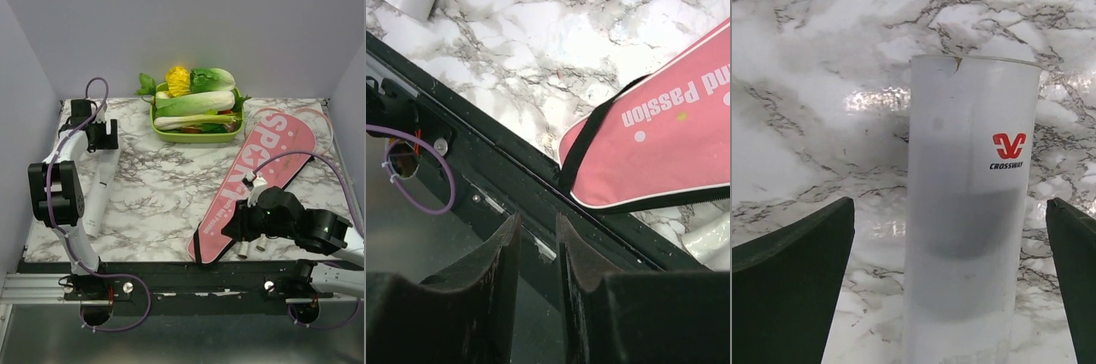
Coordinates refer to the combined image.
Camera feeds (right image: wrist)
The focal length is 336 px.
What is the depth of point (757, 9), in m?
0.190
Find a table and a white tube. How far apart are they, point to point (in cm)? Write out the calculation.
Table: pixel (793, 83), depth ~ 19.9 cm
White tube: pixel (971, 210), depth ~ 15.5 cm
Difference across the image ~ 12.7 cm
Depth difference = 19.9 - 15.5 = 4.4 cm
Distance = sqrt(difference across the image**2 + depth difference**2) = sqrt(12.7**2 + 4.4**2) = 13.4 cm
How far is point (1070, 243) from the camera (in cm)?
11.7
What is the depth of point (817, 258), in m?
0.110
